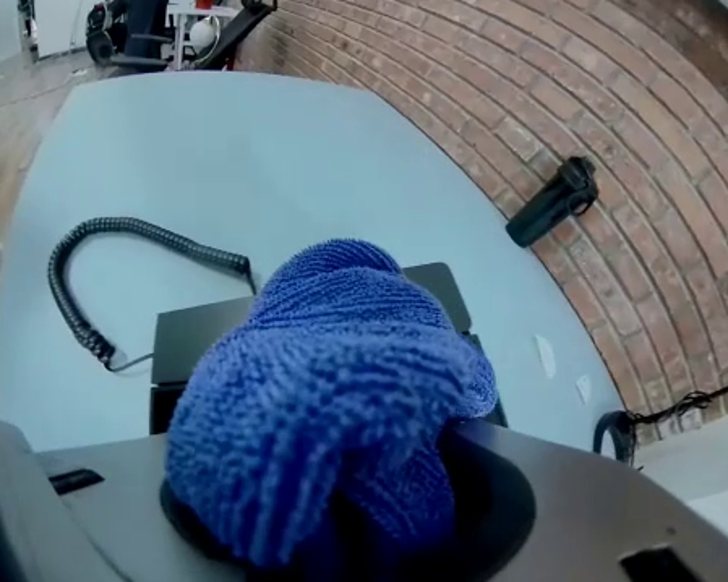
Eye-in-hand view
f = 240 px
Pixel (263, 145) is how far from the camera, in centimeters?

29.5 cm

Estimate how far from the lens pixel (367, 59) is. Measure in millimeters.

632 mm

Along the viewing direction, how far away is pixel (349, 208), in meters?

0.294 m

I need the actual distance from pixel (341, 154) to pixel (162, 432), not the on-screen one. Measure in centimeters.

39.9 cm

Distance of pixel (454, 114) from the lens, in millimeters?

519 mm

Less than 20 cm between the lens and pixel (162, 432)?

yes

